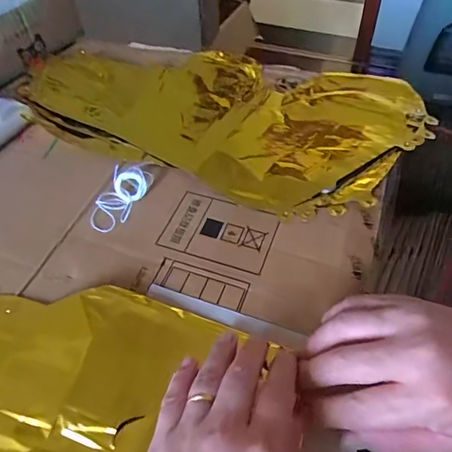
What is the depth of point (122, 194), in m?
0.359
